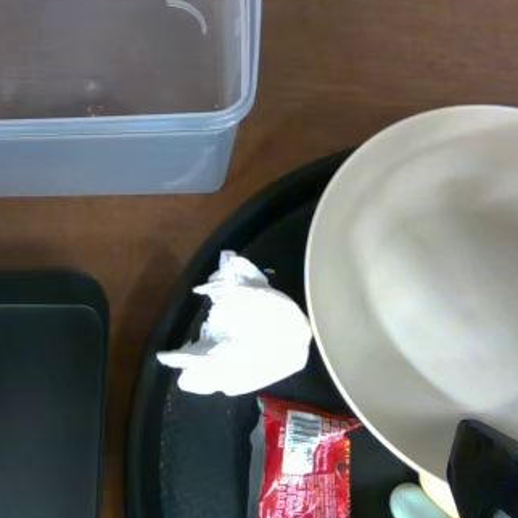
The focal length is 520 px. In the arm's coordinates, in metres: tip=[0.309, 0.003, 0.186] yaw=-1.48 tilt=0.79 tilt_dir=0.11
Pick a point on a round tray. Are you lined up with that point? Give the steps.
Round tray: pixel (187, 464)
Spot straight below the gripper: (206, 451)
Offset right in the image ≈ -0.010 m
Offset up in the image ≈ -0.006 m
Image right, in the arm's axes = (cos(yaw), sin(yaw)) = (cos(-1.48), sin(-1.48)) = (0.091, -0.996)
Image up, in the arm's axes = (-sin(yaw), cos(yaw)) = (0.996, 0.091)
Move = offset right × image right + offset up × image up = -0.010 × (0.091, -0.996) + (-0.006) × (0.996, 0.091) = (-0.007, 0.009) m
New position = tip + move = (0.309, 0.003) + (-0.007, 0.009) = (0.302, 0.012) m
Distance to move = √((-0.007)² + 0.009²) = 0.011 m
Lined up (within 0.02 m)? 0.011 < 0.02, so yes
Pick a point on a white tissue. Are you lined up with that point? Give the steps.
White tissue: pixel (251, 348)
Spot straight below the gripper: (206, 451)
Offset right in the image ≈ 0.022 m
Offset up in the image ≈ 0.048 m
Image right, in the arm's axes = (cos(yaw), sin(yaw)) = (cos(-1.48), sin(-1.48)) = (0.091, -0.996)
Image up, in the arm's axes = (-sin(yaw), cos(yaw)) = (0.996, 0.091)
Move = offset right × image right + offset up × image up = 0.022 × (0.091, -0.996) + 0.048 × (0.996, 0.091) = (0.050, -0.018) m
New position = tip + move = (0.309, 0.003) + (0.050, -0.018) = (0.359, -0.015) m
Distance to move = √(0.050² + (-0.018)²) = 0.053 m
Lined up (within 0.02 m)? 0.053 ≥ 0.02, so no
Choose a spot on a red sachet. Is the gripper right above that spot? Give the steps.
Red sachet: pixel (301, 443)
Spot straight below the gripper: (206, 451)
Offset right in the image ≈ 0.049 m
Offset up in the image ≈ 0.005 m
Image right, in the arm's axes = (cos(yaw), sin(yaw)) = (cos(-1.48), sin(-1.48)) = (0.091, -0.996)
Image up, in the arm's axes = (-sin(yaw), cos(yaw)) = (0.996, 0.091)
Move = offset right × image right + offset up × image up = 0.049 × (0.091, -0.996) + 0.005 × (0.996, 0.091) = (0.009, -0.048) m
New position = tip + move = (0.309, 0.003) + (0.009, -0.048) = (0.318, -0.045) m
Distance to move = √(0.009² + (-0.048)²) = 0.049 m
Lined up (within 0.02 m)? 0.049 ≥ 0.02, so no
